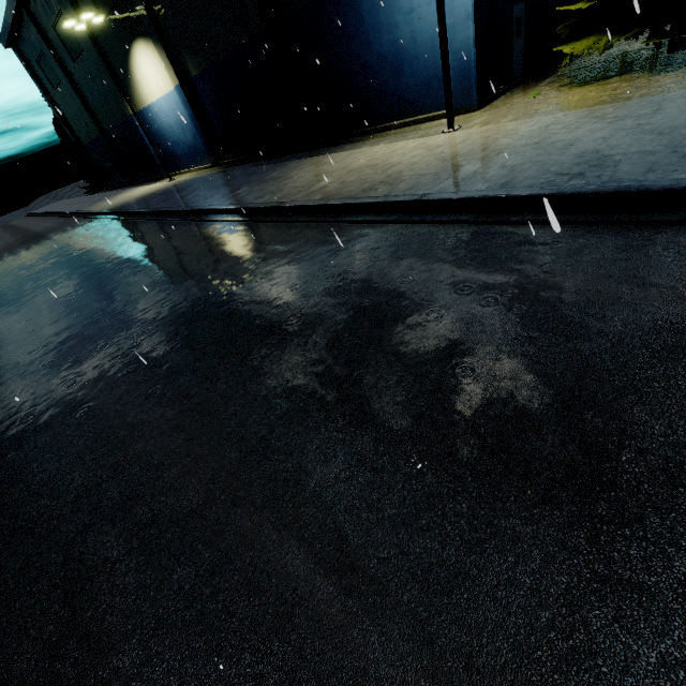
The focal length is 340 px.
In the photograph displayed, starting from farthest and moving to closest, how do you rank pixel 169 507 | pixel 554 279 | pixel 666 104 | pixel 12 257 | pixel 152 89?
pixel 152 89
pixel 12 257
pixel 666 104
pixel 554 279
pixel 169 507

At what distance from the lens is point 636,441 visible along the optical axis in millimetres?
2289

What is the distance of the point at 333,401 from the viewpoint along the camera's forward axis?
3377 millimetres

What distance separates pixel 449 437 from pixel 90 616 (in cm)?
289

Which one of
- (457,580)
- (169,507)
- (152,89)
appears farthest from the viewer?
(152,89)

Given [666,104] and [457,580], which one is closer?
[457,580]

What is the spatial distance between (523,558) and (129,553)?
9.40 ft

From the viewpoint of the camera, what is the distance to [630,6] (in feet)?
33.1

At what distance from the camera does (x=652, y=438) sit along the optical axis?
2.27 meters

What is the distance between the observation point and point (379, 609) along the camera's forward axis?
1.98m

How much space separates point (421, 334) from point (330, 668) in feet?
9.29

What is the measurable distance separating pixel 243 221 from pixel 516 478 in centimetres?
994

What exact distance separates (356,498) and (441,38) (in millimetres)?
12962

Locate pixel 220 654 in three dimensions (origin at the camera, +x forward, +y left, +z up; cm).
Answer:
(203, 73, -184)

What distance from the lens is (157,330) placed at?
5.90 metres

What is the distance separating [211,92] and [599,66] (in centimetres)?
2119

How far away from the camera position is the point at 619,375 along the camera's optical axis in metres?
2.70

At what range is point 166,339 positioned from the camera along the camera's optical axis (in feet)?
18.1

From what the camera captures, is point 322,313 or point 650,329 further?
point 322,313

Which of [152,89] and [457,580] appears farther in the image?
[152,89]

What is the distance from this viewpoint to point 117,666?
213 cm

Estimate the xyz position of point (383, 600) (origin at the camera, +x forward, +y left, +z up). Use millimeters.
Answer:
(2002, -235, -1505)

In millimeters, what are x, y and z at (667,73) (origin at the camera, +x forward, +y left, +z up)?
(9102, -8604, 7153)
